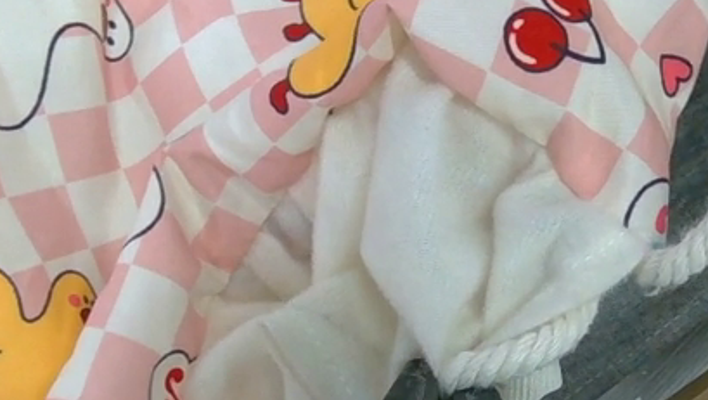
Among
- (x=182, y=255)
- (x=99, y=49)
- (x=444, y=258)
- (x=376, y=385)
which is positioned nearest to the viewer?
(x=444, y=258)

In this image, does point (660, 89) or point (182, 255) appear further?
point (182, 255)

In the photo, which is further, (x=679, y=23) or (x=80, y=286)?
(x=80, y=286)

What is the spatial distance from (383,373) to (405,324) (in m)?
0.021

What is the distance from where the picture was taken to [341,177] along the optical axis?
0.160 meters

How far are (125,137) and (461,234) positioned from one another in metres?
0.104

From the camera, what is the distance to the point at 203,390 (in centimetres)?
17.4

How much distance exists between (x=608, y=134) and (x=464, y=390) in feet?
0.180

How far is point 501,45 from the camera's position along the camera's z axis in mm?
138

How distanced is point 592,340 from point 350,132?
0.117 m

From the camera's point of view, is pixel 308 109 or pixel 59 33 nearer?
pixel 308 109

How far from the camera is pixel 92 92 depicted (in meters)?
0.197

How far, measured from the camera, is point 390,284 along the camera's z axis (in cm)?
13.8

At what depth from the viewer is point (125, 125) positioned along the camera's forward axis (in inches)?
8.00

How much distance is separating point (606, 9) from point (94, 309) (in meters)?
0.125

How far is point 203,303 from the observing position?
0.604ft

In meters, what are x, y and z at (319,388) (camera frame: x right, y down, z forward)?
(-0.007, 0.041, 0.162)

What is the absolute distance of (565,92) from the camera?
13.7 cm

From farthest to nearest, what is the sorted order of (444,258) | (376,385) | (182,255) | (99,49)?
(99,49) > (182,255) > (376,385) > (444,258)

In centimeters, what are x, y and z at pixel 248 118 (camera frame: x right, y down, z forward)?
(-2.2, -1.7, 16.8)

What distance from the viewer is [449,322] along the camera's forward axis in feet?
0.428

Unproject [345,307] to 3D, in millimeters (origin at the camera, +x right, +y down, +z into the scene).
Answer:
(-2, 23, 161)
